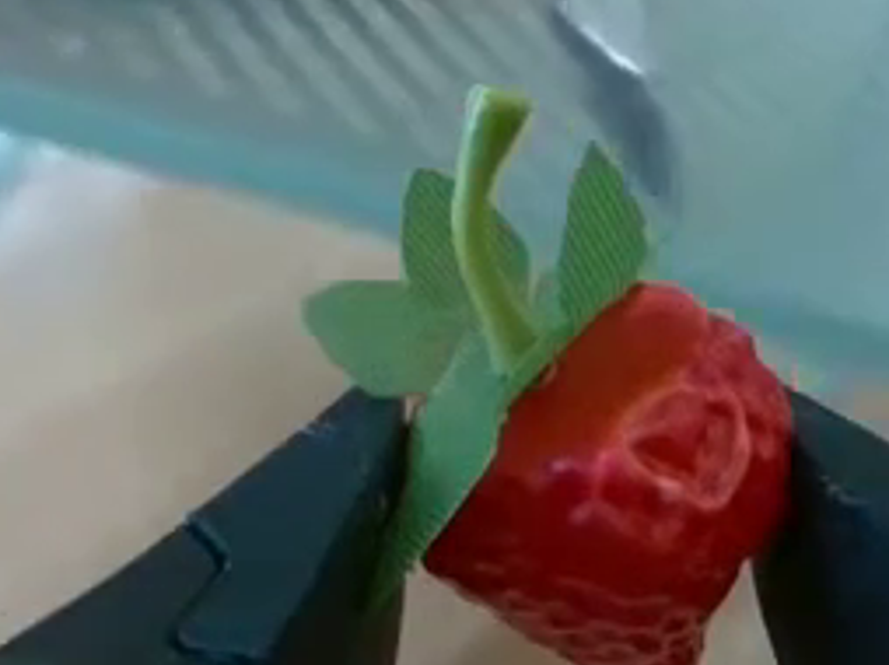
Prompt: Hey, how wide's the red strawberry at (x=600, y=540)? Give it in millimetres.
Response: 22 millimetres

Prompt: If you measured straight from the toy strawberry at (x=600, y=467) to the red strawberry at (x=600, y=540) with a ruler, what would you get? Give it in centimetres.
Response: 0.6 centimetres

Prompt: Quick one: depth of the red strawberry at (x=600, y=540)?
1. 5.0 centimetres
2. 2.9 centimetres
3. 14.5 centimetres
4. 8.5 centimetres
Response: 4. 8.5 centimetres

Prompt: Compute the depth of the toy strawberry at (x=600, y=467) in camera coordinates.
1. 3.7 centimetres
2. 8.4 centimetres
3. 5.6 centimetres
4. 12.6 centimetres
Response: 2. 8.4 centimetres

